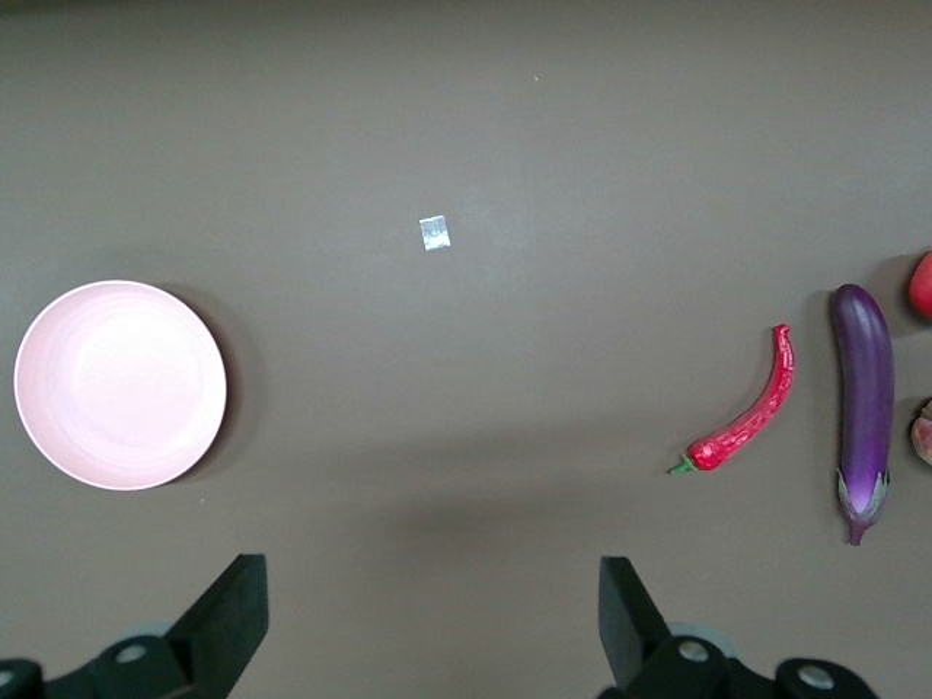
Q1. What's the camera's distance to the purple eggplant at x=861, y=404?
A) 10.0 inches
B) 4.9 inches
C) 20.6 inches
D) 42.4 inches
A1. C

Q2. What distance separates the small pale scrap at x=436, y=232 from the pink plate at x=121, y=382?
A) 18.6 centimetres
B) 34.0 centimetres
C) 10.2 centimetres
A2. B

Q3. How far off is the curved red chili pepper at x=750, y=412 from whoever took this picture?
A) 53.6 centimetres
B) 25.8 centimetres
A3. A

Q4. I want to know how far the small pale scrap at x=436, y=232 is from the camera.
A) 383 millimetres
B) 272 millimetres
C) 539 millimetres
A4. C

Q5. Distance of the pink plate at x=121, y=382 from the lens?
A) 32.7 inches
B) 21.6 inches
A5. B

